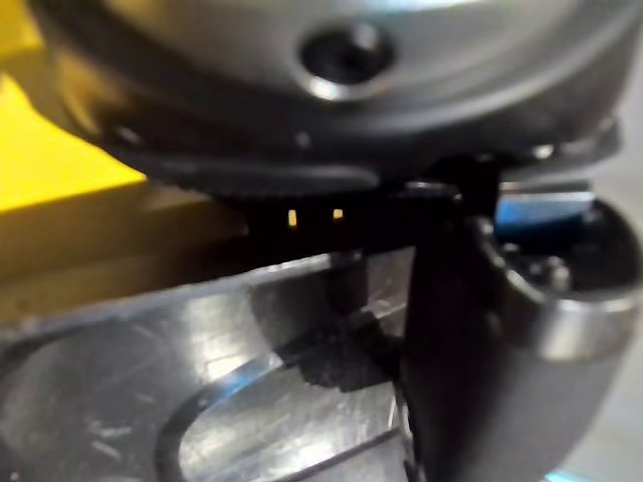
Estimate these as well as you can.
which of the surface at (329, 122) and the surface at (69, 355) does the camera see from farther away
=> The surface at (69, 355).
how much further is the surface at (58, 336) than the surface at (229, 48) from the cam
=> 3.6 cm.
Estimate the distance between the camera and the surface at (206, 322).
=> 9.2 cm.
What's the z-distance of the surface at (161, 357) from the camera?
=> 8.9 cm.
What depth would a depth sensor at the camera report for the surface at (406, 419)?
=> 8.7 cm.
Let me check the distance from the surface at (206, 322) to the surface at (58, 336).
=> 3.6 cm.
